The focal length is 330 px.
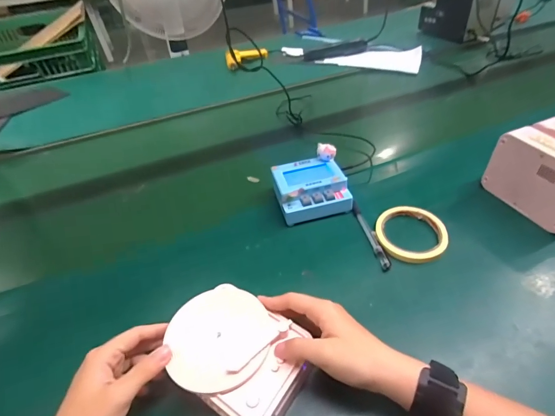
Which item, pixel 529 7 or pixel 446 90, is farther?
pixel 529 7

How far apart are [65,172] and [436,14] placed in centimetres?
114.6

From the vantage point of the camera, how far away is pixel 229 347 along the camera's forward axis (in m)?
0.320

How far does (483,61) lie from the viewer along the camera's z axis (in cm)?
94.6

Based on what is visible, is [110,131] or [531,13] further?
[531,13]

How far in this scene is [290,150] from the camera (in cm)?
66.5

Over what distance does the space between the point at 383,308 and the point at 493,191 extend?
271mm

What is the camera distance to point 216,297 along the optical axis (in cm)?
36.1

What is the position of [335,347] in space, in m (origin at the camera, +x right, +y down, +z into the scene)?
(0.050, 0.119, 0.283)

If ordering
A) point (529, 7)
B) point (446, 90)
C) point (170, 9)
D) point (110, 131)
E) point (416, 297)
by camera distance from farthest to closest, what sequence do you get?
1. point (170, 9)
2. point (529, 7)
3. point (446, 90)
4. point (110, 131)
5. point (416, 297)

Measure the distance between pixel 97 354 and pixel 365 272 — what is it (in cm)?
29.7

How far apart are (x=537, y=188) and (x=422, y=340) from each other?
10.36 inches

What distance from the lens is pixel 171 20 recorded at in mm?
1276

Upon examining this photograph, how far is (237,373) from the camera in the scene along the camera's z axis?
0.963 feet

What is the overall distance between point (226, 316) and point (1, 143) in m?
0.724

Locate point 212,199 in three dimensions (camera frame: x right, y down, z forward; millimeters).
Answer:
(-109, -14, 568)

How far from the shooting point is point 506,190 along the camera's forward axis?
1.547 ft

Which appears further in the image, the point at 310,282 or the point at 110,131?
the point at 110,131

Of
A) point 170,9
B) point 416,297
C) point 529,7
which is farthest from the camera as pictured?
point 170,9

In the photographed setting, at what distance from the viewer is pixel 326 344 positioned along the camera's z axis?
28.4 centimetres

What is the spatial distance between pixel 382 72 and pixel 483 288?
0.728 meters

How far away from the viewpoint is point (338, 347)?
0.927 ft

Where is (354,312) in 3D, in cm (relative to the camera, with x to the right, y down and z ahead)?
(9.0, 12.2, 38.5)
